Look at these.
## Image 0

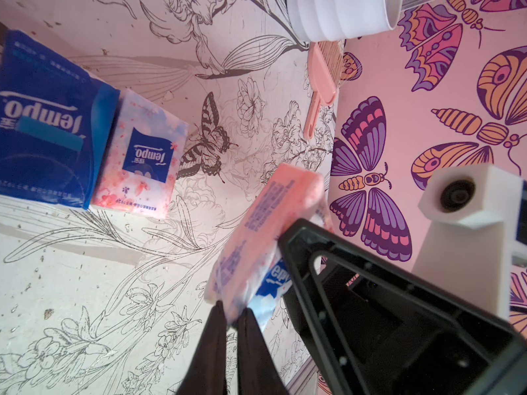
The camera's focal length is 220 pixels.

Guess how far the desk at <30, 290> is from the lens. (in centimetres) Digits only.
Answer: 11.7
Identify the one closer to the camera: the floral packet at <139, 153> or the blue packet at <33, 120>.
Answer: blue packet
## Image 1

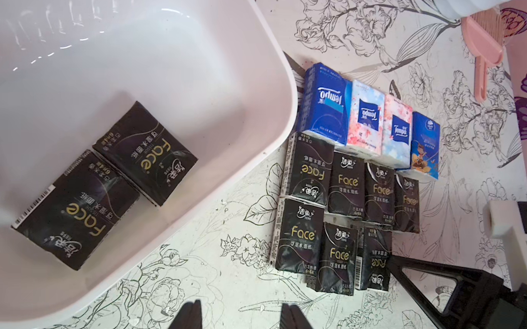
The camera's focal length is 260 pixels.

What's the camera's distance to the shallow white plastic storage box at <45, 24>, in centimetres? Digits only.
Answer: 16.5
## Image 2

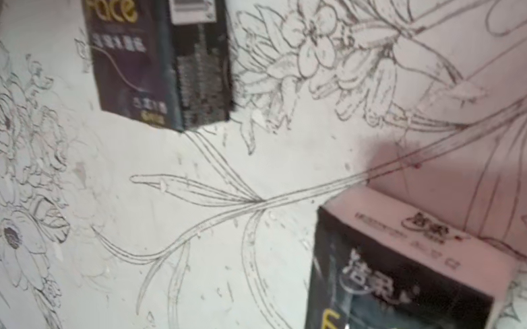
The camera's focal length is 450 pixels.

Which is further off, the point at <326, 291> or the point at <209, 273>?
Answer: point at <209, 273>
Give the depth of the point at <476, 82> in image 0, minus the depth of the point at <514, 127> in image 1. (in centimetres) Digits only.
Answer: -9.5
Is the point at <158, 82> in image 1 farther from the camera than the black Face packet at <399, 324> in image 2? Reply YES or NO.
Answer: YES
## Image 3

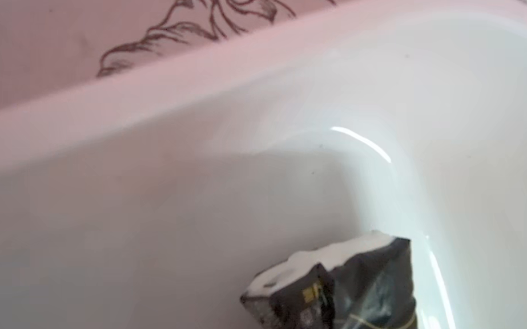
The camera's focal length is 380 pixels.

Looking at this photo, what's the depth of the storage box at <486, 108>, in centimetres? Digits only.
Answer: 8.4
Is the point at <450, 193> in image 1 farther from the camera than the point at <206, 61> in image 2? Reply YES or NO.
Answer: YES
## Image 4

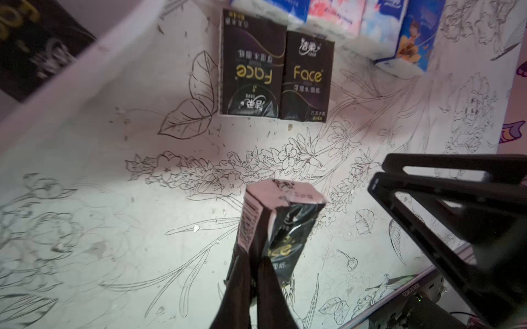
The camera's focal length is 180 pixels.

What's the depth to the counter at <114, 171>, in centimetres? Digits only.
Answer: 12.8
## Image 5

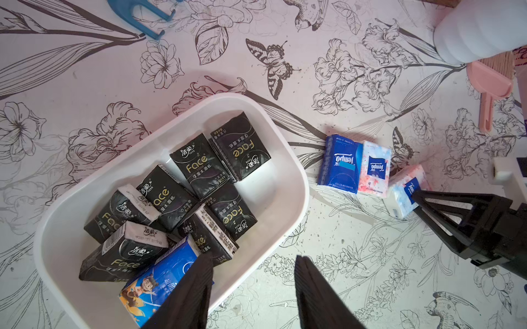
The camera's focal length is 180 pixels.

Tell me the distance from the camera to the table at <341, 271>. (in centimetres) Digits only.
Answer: 27.9
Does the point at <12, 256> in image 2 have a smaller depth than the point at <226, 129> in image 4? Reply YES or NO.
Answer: NO
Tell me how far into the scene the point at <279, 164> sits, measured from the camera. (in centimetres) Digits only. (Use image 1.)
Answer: 27.4
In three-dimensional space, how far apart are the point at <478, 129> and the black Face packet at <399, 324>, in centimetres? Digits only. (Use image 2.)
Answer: 4.6
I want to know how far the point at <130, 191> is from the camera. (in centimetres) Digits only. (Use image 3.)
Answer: 10.3
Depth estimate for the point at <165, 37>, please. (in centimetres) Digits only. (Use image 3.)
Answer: 10.8
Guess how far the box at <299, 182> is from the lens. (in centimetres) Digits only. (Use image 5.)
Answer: 21.7
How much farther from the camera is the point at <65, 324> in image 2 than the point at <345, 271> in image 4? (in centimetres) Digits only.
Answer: 8.5
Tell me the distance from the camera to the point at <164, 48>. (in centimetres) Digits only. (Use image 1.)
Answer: 22.9
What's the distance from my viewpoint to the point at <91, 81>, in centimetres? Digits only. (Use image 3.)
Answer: 10.3
